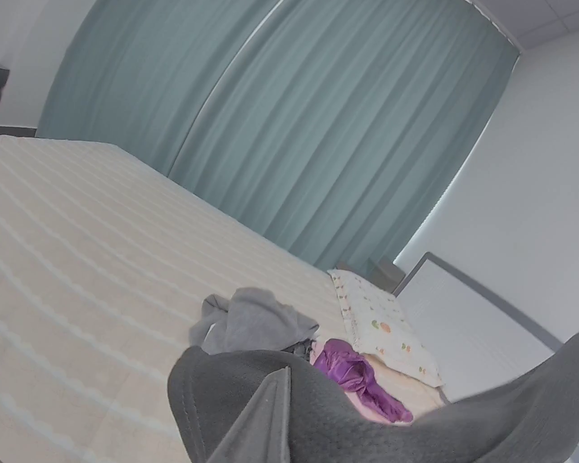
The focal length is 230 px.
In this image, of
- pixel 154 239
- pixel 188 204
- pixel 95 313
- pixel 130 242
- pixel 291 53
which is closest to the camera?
pixel 95 313

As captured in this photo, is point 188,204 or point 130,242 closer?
point 130,242

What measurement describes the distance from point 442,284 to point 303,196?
0.983 meters

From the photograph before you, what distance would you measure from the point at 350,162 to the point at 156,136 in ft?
4.359

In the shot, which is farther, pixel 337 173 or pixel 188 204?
pixel 337 173

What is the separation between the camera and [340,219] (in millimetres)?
1565

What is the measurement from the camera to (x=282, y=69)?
4.442 ft

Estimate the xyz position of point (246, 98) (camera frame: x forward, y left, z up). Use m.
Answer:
(1.401, 0.277, 0.862)

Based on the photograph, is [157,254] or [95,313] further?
[157,254]

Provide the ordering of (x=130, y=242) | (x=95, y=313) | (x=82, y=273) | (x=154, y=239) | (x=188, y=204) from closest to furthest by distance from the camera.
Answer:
(x=95, y=313) → (x=82, y=273) → (x=130, y=242) → (x=154, y=239) → (x=188, y=204)

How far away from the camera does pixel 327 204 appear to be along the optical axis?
60.88 inches

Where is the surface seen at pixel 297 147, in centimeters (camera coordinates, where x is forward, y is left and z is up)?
(146.5, -5.1, 53.8)

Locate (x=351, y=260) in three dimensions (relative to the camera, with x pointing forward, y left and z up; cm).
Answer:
(168.9, -46.3, -21.0)

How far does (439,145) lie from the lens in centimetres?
143.3

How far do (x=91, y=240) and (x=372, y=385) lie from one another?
0.693 meters

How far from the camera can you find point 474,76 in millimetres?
1285

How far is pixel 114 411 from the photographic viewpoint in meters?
0.200

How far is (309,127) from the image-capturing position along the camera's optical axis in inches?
56.51

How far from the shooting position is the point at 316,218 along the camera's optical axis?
61.69 inches

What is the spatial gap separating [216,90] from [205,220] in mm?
975

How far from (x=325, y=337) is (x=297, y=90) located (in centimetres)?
142.6

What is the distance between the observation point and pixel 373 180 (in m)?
1.529

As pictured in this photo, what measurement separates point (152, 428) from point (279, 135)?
151.5cm
